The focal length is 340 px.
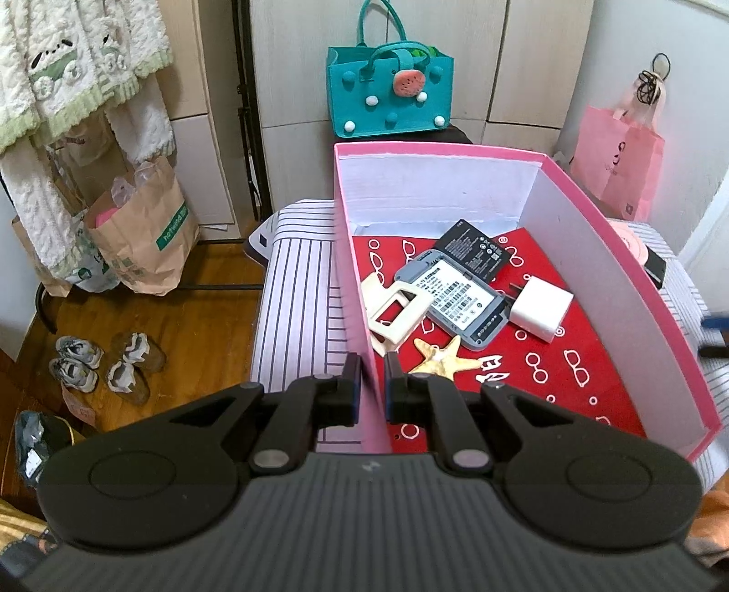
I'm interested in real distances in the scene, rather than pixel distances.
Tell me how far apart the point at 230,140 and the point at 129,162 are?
0.368 m

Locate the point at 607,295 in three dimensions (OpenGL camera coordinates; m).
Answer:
(0.193, -0.012, -0.225)

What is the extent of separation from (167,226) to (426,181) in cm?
85.2

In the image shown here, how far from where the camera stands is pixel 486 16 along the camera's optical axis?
70.4 cm

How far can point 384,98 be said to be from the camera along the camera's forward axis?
2.317ft

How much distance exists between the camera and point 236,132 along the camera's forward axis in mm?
1069

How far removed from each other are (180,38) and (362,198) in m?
0.901

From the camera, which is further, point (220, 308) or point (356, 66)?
point (220, 308)

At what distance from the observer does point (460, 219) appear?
0.326 m

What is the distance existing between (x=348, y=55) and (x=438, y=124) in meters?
0.290

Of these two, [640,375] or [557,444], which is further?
[640,375]

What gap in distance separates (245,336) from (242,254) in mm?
361

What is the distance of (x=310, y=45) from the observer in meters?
0.715

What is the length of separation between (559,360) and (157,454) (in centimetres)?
26.5

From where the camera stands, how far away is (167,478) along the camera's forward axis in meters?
0.047

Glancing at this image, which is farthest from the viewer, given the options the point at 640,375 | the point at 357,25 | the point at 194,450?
the point at 357,25

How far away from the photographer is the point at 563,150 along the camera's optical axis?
106.9 cm

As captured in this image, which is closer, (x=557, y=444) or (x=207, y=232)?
(x=557, y=444)

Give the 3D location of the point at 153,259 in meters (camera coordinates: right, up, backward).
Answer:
(-0.603, 0.062, -0.817)

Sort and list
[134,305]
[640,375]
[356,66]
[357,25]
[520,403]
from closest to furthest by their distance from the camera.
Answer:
[520,403]
[640,375]
[356,66]
[357,25]
[134,305]

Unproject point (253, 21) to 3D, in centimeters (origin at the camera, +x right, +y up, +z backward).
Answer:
(-28.6, 64.9, -62.9)

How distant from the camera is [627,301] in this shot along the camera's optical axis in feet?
0.662

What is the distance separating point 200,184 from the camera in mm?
1070
